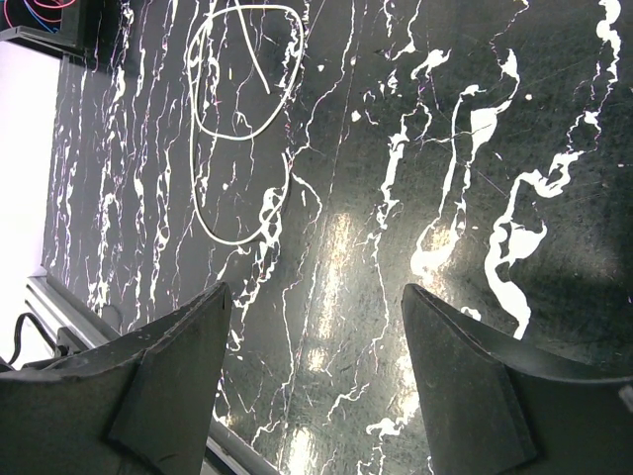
<question>Is the spot at pixel [341, 444] more in the foreground than the spot at pixel [527, 15]? (Y/N)</question>
<answer>N.</answer>
<question>Roughly how far is the spot at pixel [527, 15] from the spot at pixel [448, 272] in the actual scene, in millimeters?</question>
<answer>129</answer>
<question>The spot at pixel [448, 272] — depth, in millimeters?</question>
<answer>204</answer>
<question>Quick one: the spot at pixel [481, 260] or the spot at pixel [372, 340], which is farther out from the camera?</question>
<answer>spot at pixel [372, 340]</answer>
<question>How far back from the lens is the spot at pixel [426, 18], in millimeters?</question>
<answer>214</answer>
<question>Any idea how far the spot at pixel [341, 444] is from the spot at pixel [481, 260], in millimeters?</question>
<answer>148</answer>
<question>From where this photo was taken, how far away is the spot at pixel [377, 21], in millimeters?</question>
<answer>235</answer>
<question>Estimate the real-world distance between the spot at pixel [372, 340] and the spot at pixel [426, 18]. I need it in millimeters.</question>
<answer>188</answer>
